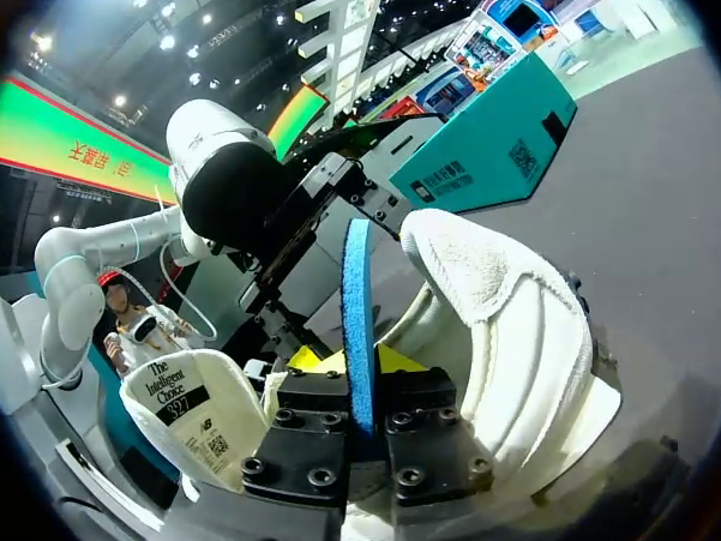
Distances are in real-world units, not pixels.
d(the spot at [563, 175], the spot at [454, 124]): 16 centimetres
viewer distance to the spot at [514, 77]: 24 centimetres
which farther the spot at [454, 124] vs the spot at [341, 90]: the spot at [341, 90]
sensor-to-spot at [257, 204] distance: 16 centimetres
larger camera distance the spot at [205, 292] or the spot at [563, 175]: the spot at [205, 292]
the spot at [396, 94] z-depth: 648 centimetres
